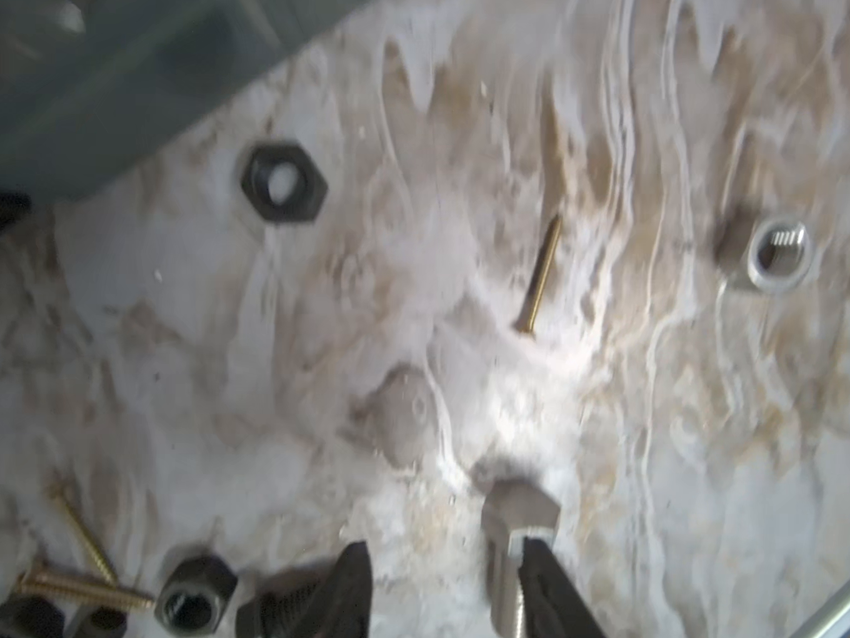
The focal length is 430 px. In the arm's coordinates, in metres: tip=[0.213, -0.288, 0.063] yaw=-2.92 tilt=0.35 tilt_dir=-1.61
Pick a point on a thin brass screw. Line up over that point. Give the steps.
Thin brass screw: at (528, 315)
Where the gripper would land: (429, 461)
Offset right in the picture ~ 0.033 m
Offset up in the picture ~ 0.048 m
Picture right, in the arm's axes = (cos(yaw), sin(yaw)) = (cos(-2.92), sin(-2.92)) = (-0.976, -0.220)
Picture up, in the arm's axes = (-sin(yaw), cos(yaw)) = (0.220, -0.976)
Move = offset right * picture right + offset up * picture up = 0.033 * (-0.976, -0.220) + 0.048 * (0.220, -0.976) = (-0.022, -0.054) m
Target = tip + move = (0.213, -0.288) + (-0.022, -0.054) = (0.191, -0.342) m
Length of the move = sqrt((-0.022)**2 + (-0.054)**2) = 0.058 m
Already lined up (within 0.02 m)? 0.058 >= 0.02, so no
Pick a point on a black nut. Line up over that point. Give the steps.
Black nut: at (195, 597)
Where the gripper would land: (429, 461)
Offset right in the picture ~ -0.079 m
Offset up in the picture ~ -0.038 m
Picture right, in the arm's axes = (cos(yaw), sin(yaw)) = (cos(-2.92), sin(-2.92)) = (-0.976, -0.220)
Picture up, in the arm's axes = (-sin(yaw), cos(yaw)) = (0.220, -0.976)
Move = offset right * picture right + offset up * picture up = -0.079 * (-0.976, -0.220) + (-0.038) * (0.220, -0.976) = (0.069, 0.054) m
Target = tip + move = (0.213, -0.288) + (0.069, 0.054) = (0.282, -0.234) m
Length of the move = sqrt(0.069**2 + 0.054**2) = 0.088 m
Already lined up (within 0.02 m)? 0.088 >= 0.02, so no
